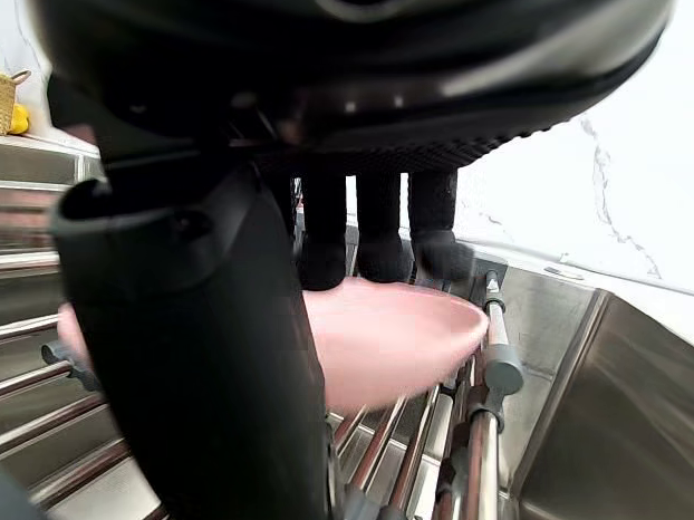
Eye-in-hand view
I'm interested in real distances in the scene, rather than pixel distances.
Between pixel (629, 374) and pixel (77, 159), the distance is 700 millimeters.
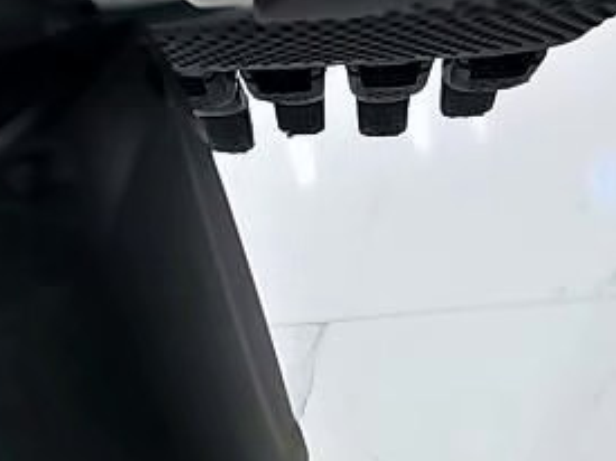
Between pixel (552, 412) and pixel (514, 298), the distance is 156 millimeters.
